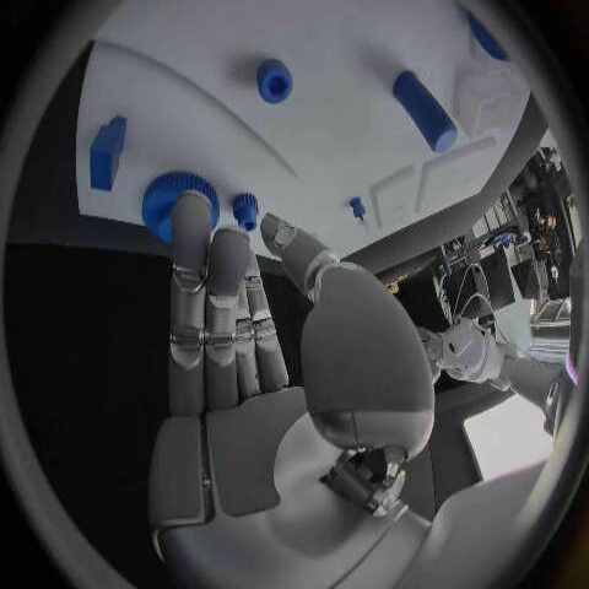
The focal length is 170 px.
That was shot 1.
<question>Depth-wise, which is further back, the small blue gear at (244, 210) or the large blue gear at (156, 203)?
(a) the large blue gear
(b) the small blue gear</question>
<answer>b</answer>
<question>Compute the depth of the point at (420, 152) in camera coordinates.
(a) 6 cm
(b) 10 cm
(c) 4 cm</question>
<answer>b</answer>
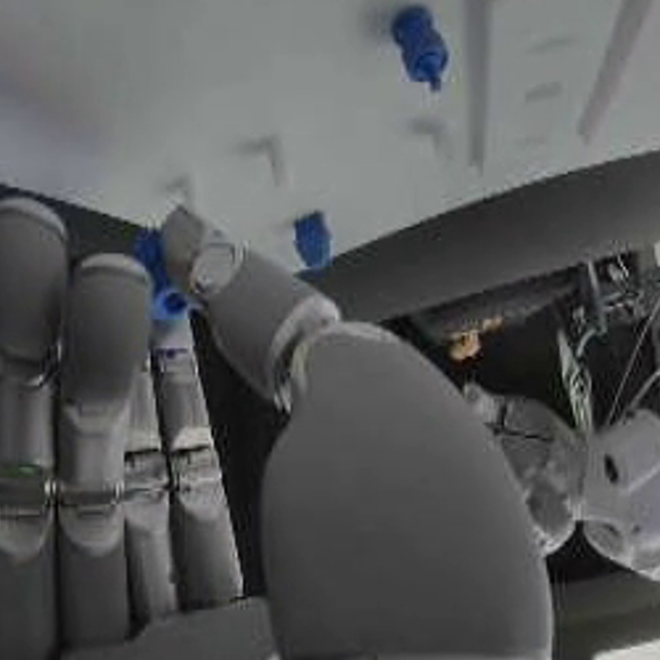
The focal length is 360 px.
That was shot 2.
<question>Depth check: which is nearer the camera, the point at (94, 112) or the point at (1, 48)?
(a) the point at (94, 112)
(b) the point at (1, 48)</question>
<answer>b</answer>
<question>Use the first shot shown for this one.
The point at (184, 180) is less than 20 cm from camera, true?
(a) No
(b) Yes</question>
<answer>b</answer>
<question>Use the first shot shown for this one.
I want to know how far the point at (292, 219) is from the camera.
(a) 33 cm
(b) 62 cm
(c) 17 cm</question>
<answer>c</answer>
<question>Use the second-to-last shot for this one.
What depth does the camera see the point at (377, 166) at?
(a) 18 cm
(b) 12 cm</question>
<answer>b</answer>
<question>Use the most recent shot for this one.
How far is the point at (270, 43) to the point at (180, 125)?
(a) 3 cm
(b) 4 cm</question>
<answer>b</answer>
